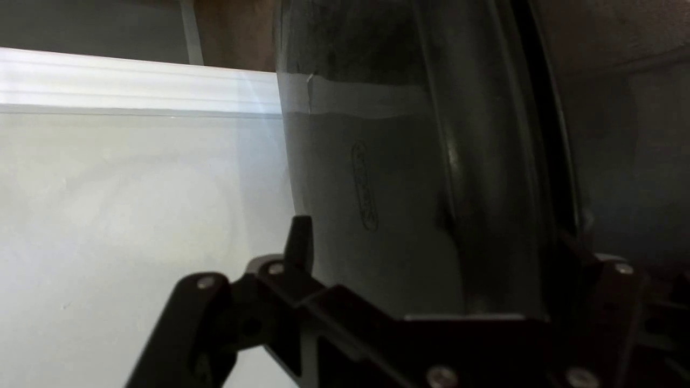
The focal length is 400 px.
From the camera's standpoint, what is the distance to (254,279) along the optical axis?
0.381ft

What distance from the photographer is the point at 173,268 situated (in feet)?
1.257

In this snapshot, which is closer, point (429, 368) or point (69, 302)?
point (429, 368)

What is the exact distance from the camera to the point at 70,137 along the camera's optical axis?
0.363 m

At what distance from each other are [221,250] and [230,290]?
31.8 centimetres

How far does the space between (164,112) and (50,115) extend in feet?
0.313

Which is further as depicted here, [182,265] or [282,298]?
[182,265]

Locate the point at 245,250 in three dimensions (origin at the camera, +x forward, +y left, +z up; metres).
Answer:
(0.424, 0.109, -0.060)

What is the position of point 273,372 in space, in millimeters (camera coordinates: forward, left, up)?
(411, 77, -184)

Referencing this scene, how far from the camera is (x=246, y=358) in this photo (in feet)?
1.310

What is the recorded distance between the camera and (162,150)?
0.405 metres

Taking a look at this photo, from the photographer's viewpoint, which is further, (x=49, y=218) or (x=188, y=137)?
(x=188, y=137)

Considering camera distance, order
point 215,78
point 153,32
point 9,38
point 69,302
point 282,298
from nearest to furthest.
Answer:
point 282,298
point 69,302
point 215,78
point 9,38
point 153,32

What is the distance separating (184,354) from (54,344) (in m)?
0.329

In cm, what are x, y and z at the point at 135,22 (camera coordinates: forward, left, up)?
(224.3, 119.9, 98.0)

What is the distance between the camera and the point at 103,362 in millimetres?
339

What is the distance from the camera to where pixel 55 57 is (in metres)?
0.360

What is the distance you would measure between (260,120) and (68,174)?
0.649 feet

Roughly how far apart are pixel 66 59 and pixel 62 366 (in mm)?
270

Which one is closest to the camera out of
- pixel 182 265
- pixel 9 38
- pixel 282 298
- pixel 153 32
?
pixel 282 298

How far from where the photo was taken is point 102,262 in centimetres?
35.3

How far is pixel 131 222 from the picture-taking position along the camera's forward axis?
0.373 m

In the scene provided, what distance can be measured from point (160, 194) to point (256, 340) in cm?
32.3
